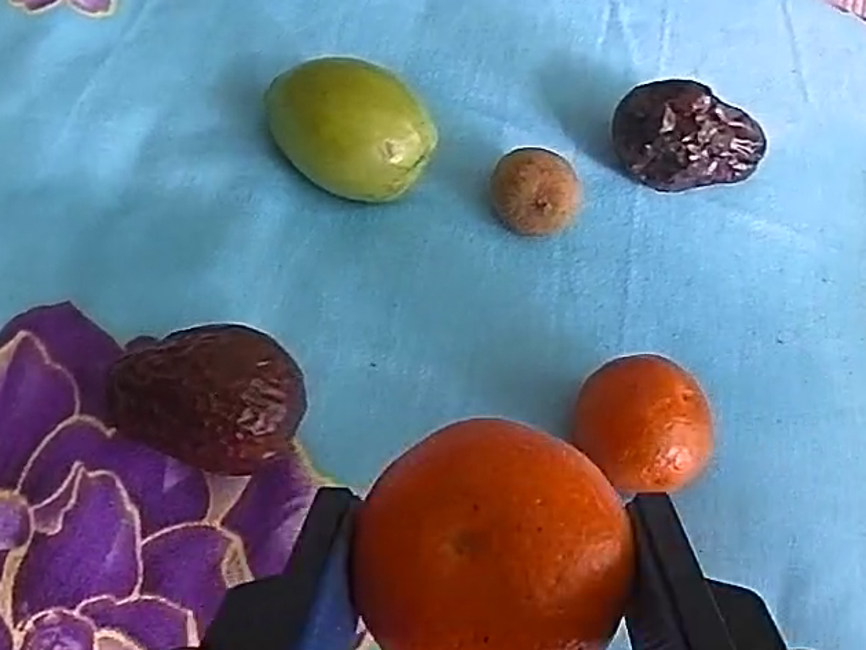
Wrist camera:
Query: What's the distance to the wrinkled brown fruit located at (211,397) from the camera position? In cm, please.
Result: approximately 16.4cm
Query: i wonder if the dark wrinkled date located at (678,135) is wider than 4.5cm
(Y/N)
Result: N
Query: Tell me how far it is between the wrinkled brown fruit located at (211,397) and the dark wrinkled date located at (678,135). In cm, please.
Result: approximately 16.0cm
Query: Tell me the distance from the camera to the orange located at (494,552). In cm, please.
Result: approximately 9.7cm
